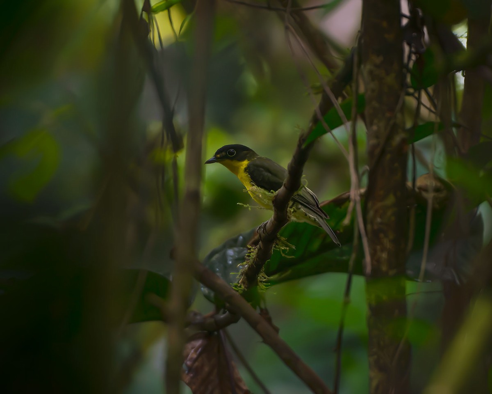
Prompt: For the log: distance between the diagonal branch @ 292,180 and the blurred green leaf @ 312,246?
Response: 17.4 cm

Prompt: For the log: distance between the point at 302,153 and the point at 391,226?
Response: 10.4 cm

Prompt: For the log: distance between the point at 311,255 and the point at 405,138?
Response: 18.6 cm

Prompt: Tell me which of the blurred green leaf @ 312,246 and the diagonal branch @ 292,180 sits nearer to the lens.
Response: The diagonal branch

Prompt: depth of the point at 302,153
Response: 55.3 cm

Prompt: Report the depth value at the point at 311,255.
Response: 73.9 cm

